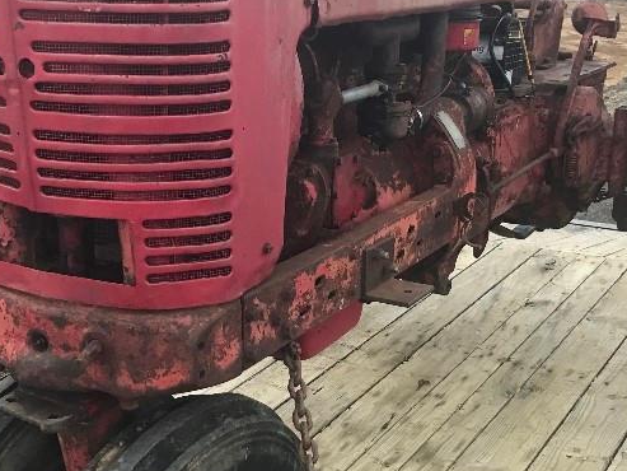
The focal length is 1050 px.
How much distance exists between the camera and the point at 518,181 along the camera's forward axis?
3.45 meters

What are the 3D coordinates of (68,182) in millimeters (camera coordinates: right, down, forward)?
(-428, -92, 1835)

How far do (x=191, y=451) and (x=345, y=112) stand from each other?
37.6 inches

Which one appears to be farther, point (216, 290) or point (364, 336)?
point (364, 336)

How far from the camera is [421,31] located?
270 cm

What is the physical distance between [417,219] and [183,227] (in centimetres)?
89

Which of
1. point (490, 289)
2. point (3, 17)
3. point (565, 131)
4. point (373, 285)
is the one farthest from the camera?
point (490, 289)

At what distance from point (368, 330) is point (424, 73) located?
5.62ft

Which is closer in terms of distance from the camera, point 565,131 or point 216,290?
point 216,290

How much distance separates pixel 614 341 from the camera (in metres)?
4.18

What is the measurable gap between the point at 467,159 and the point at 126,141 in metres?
1.26

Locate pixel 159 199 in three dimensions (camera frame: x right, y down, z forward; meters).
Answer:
(-0.27, -0.06, 1.84)

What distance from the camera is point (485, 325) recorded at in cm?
434

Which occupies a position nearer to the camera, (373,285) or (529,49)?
(373,285)

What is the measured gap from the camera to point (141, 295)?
190 centimetres

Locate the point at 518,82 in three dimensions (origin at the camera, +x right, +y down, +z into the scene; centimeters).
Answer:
(67, -50, 344)

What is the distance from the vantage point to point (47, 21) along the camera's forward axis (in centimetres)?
175

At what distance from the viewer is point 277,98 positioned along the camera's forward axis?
1967 millimetres

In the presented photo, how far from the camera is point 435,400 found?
3.68m

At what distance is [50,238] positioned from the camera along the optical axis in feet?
6.74

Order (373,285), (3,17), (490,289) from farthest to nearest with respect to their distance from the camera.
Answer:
(490,289) > (373,285) > (3,17)

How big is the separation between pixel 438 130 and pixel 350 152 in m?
0.35

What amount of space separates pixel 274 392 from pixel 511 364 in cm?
92
